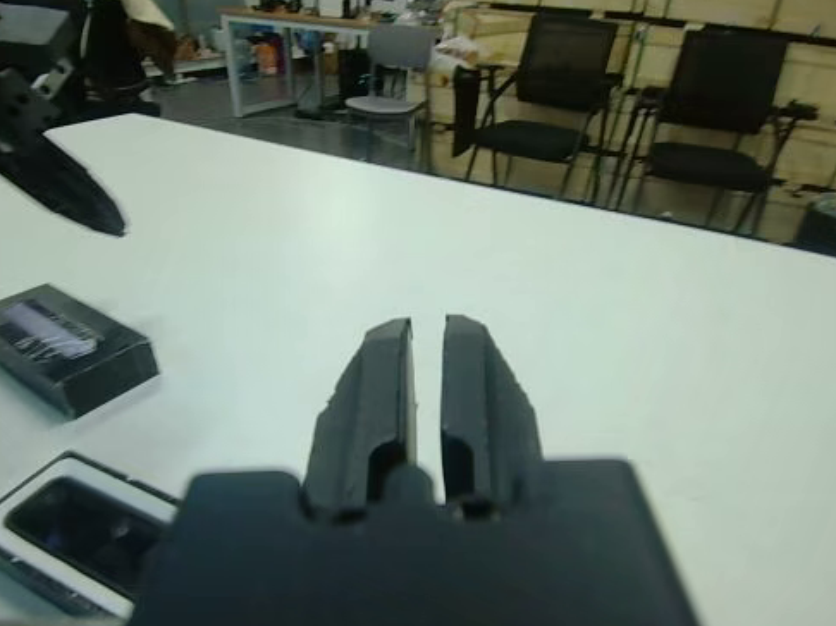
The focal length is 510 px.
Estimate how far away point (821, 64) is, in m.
2.164
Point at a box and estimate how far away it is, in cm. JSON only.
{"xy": [76, 356], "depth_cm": 27.8}
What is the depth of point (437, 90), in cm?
282.9
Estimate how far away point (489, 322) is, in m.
0.380
